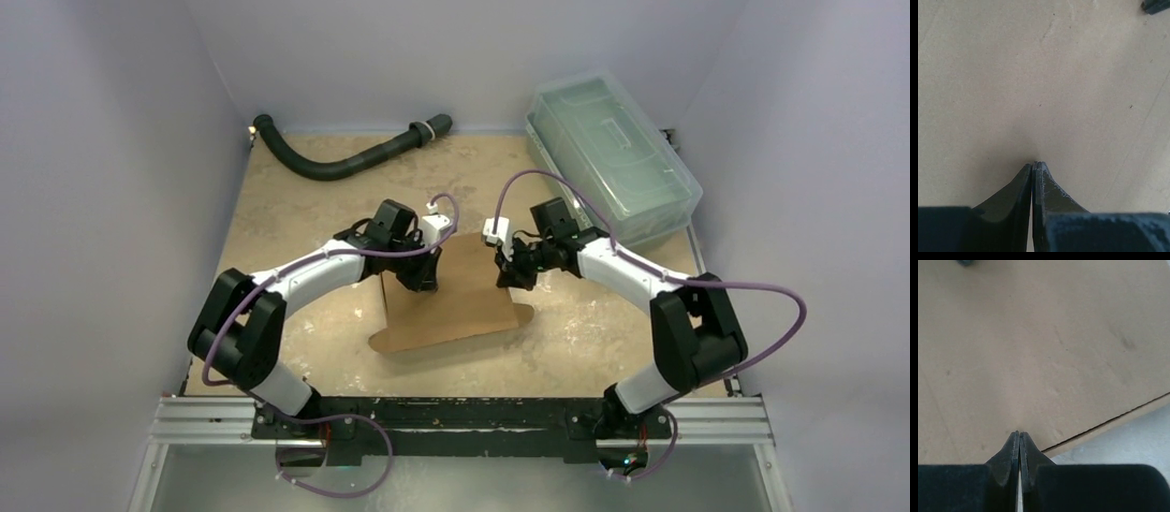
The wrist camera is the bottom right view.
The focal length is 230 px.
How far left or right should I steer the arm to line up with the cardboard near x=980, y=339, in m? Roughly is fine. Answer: left 0.03
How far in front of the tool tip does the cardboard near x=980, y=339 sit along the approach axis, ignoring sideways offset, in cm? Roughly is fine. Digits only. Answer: 5
